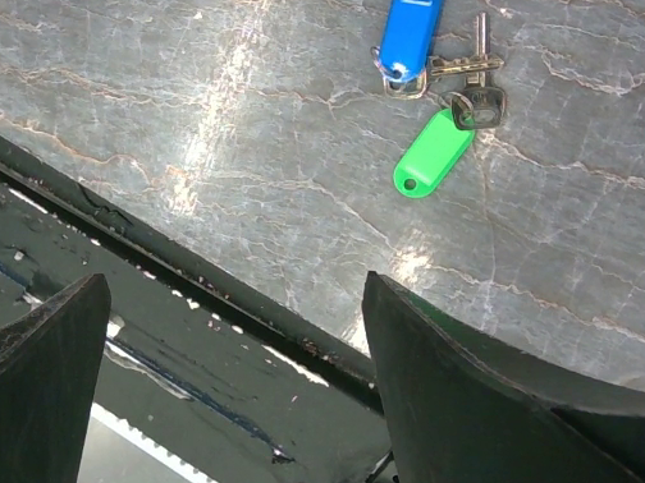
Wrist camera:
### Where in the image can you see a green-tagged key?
[433, 153]

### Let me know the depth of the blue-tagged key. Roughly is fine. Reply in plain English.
Somewhere near 26 cm.

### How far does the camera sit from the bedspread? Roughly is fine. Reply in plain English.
I don't see any bedspread in this image.

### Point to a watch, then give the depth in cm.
I'd need a view that shows the watch, and this one doesn't.

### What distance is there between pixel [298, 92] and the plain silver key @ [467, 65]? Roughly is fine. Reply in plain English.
About 8 cm apart.

